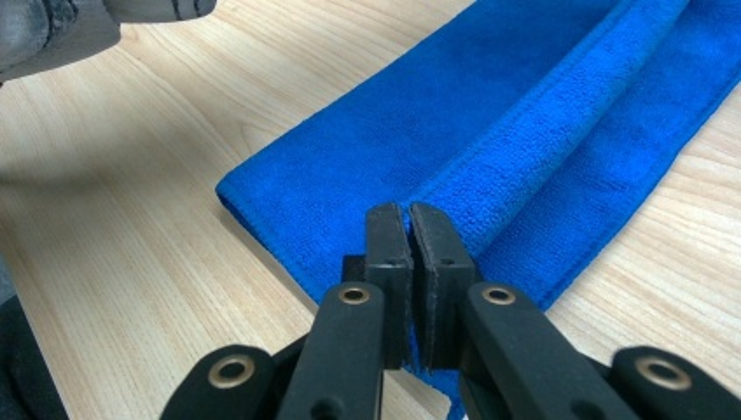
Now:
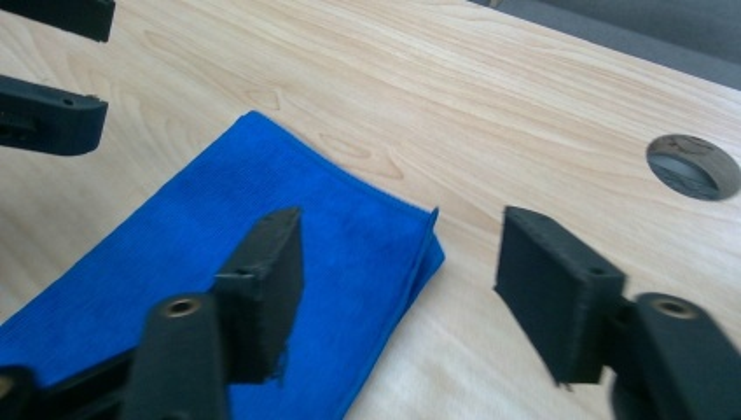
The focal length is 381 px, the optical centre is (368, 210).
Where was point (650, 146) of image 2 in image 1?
out of view
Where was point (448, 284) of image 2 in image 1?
out of view
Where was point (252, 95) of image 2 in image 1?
out of view
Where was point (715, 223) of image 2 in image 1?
out of view
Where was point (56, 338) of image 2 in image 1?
[452, 62]
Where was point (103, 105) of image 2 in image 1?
moved
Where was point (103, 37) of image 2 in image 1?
out of view
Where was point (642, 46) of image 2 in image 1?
out of view
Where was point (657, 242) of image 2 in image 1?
out of view
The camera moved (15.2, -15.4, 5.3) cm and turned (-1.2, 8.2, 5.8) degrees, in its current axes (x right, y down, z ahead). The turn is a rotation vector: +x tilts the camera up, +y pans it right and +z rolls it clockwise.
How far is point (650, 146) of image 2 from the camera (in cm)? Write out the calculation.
Match in image 1: out of view, so can't triangulate
Depth ≈ 22.8 cm
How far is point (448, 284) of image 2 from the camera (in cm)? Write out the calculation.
Match in image 1: out of view, so can't triangulate
Depth ≈ 18.5 cm
